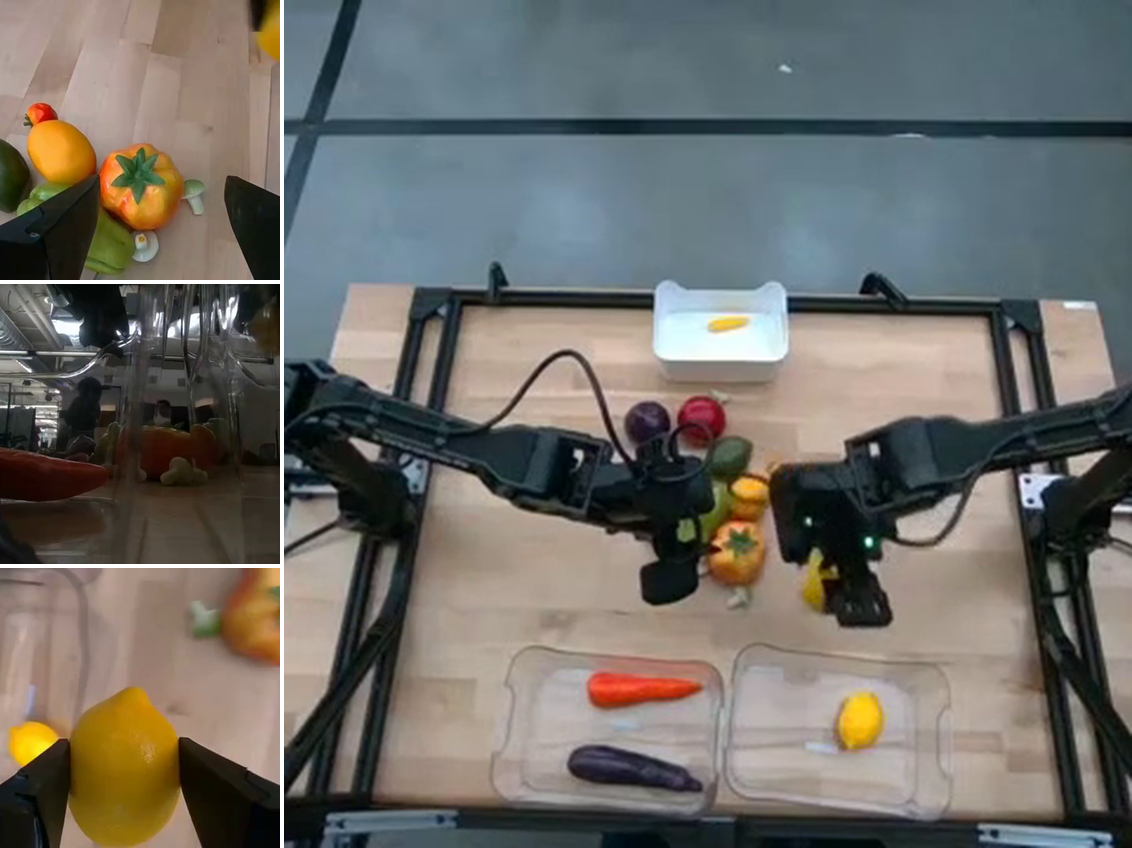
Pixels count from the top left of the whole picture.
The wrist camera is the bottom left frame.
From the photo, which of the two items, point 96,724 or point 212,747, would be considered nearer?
point 96,724

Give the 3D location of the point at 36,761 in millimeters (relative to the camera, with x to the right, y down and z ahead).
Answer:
(-33, 17, 77)

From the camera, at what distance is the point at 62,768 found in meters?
0.080

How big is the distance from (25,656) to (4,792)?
0.274 meters

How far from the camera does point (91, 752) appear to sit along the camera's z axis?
0.307 ft

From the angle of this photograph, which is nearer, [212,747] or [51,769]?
[51,769]

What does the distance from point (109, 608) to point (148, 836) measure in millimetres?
234

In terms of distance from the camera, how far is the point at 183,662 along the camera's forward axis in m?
0.261

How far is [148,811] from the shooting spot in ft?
0.312

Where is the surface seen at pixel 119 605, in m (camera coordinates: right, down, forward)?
(-0.022, -0.109, 0.268)

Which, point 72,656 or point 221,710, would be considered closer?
point 221,710

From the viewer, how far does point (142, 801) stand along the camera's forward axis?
9.3cm

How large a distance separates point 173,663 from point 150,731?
0.174 m

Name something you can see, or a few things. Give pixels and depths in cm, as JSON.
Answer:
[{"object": "smooth yellow toy lemon", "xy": [124, 765], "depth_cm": 9.1}]

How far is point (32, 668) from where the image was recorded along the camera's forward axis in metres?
0.297

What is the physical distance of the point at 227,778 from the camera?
7.4 cm

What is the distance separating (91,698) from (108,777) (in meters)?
0.202

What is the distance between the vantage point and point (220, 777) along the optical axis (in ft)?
0.247
